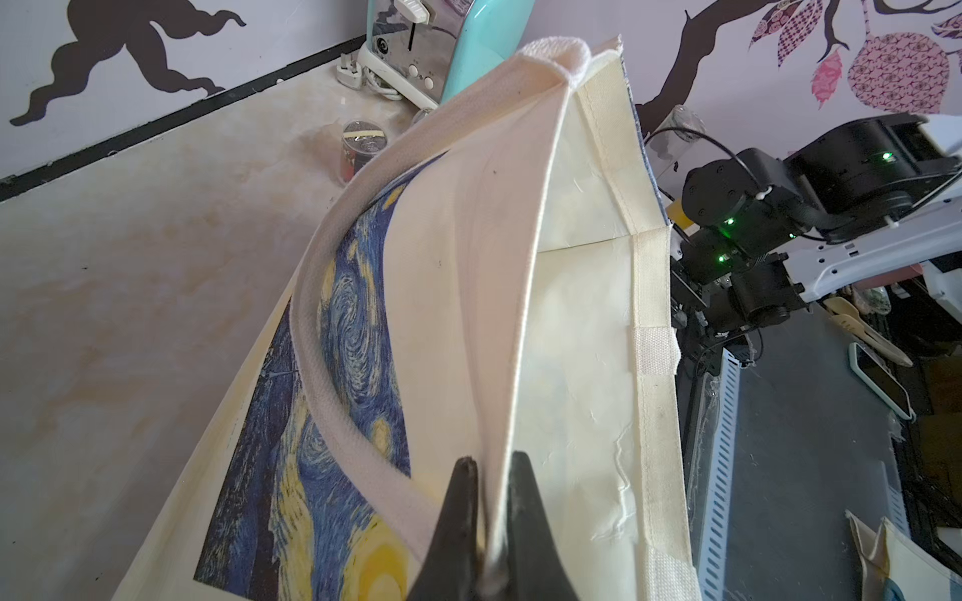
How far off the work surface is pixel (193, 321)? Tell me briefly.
Its height is 0mm.
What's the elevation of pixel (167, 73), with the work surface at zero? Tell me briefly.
It's 20mm up.
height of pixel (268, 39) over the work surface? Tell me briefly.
Its height is 17mm.
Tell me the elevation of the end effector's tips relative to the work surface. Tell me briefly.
The drop is 273mm.
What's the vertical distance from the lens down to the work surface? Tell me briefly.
It's 374mm up.
